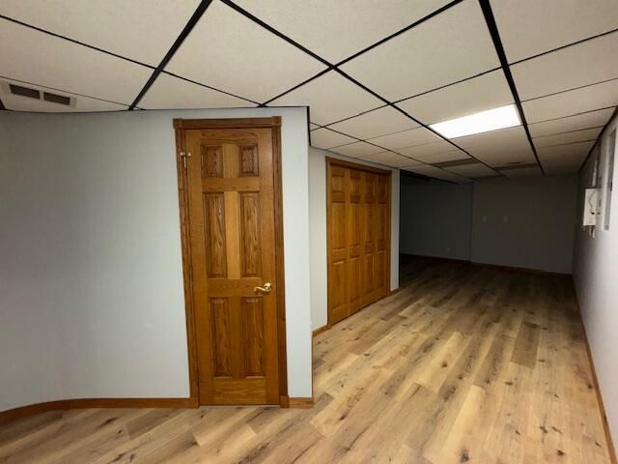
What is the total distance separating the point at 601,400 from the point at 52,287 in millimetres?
4343

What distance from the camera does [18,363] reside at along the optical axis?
2.00 meters

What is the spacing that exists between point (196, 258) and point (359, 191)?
2630 millimetres

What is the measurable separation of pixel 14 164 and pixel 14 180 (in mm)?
113

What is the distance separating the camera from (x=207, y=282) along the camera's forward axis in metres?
2.03

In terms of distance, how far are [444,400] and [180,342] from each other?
2207 millimetres

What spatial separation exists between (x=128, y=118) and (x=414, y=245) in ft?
27.3

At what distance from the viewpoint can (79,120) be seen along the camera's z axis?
1.95 metres

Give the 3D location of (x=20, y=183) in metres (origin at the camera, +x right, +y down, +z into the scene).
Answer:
(-2.12, -0.36, 1.93)

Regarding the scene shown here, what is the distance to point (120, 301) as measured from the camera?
81.2 inches

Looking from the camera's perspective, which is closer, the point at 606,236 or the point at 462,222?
the point at 606,236

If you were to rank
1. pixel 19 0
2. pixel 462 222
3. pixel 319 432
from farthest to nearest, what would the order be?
pixel 462 222
pixel 319 432
pixel 19 0

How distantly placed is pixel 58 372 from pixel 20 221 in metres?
1.21

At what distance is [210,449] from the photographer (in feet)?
5.71

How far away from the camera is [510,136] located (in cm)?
265

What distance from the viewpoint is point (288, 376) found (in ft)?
6.91

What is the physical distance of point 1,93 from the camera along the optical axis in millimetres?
1587

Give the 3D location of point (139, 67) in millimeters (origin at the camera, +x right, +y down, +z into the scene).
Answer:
(-868, -844, 1339)

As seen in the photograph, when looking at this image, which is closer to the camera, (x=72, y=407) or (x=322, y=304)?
(x=72, y=407)

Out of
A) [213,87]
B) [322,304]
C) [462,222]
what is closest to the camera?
[213,87]

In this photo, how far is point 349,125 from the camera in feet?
7.50

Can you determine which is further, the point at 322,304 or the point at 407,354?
the point at 322,304

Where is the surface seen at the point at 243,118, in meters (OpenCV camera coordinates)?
(-0.48, -0.84, 1.94)
